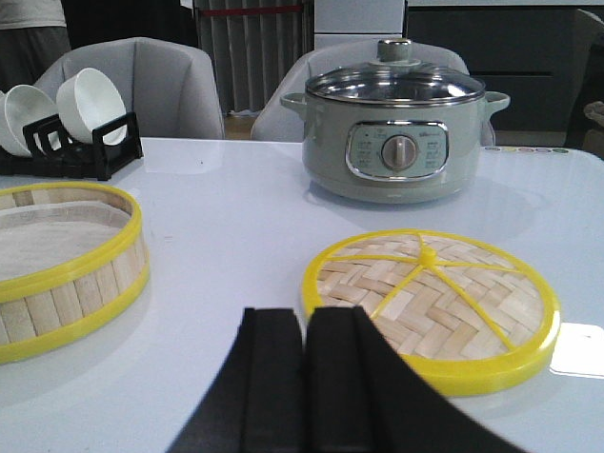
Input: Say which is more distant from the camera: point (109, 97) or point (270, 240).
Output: It would be point (109, 97).
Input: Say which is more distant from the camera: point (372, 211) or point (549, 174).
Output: point (549, 174)
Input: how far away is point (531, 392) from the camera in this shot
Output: 339 mm from the camera.
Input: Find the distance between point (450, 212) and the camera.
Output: 602 mm, roughly.
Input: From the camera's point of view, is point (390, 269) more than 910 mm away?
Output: no
